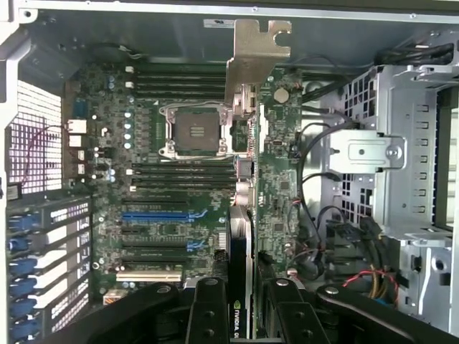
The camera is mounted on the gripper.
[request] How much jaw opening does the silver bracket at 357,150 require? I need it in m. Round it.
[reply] 0.05
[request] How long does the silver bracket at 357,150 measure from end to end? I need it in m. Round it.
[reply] 0.09
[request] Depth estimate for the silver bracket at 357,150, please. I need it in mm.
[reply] 312
